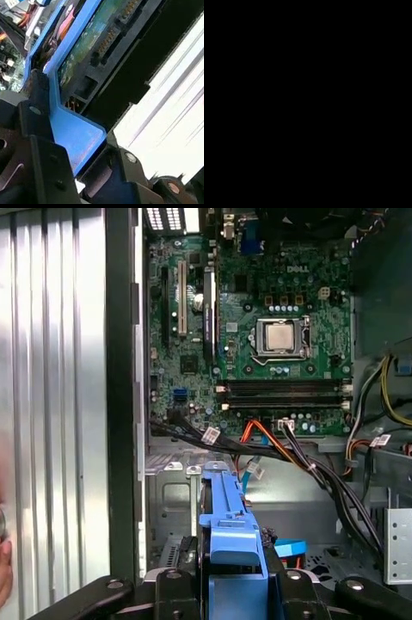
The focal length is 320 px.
Input: Depth check: which is nearer the camera, the blue carrier near <69, 133> or pixel <19, 33>?
Output: blue carrier near <69, 133>
Input: Give me the depth of pixel <10, 155>. (in centimeters) Just the number.
Output: 10.8
Input: Pixel <181, 81> further away than pixel <131, 199>?
Output: Yep.
Input: distance from the blue carrier near <69, 133> to pixel <131, 199> (centimeters)? Just the number.
Output: 4.1
Input: In terms of depth, which comes first from the camera: pixel <200, 132> or pixel <94, 128>?
Output: pixel <94, 128>
Input: Tell me the distance from the viewpoint to pixel <161, 39>. (in centimeters) Just the number.
Output: 13.2
